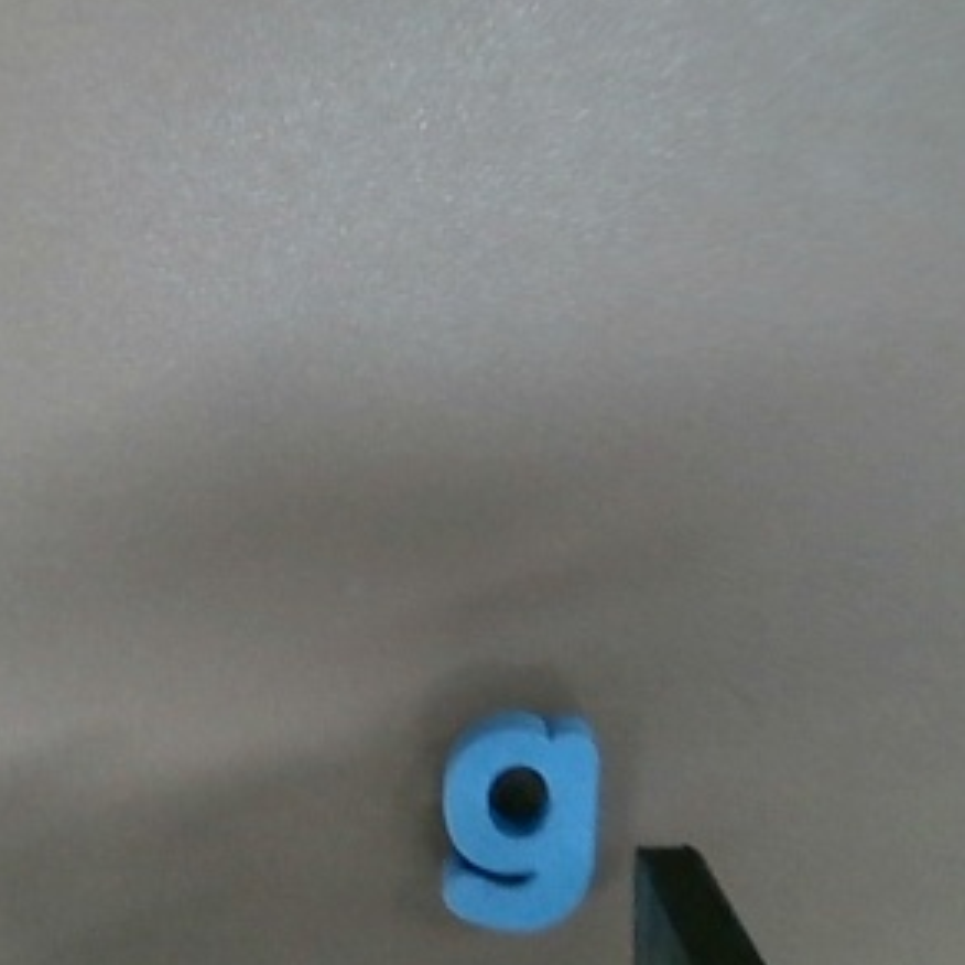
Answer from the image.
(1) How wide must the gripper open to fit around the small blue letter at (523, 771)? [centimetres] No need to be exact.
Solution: 2 centimetres.
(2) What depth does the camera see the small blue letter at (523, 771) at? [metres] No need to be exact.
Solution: 0.20 metres.
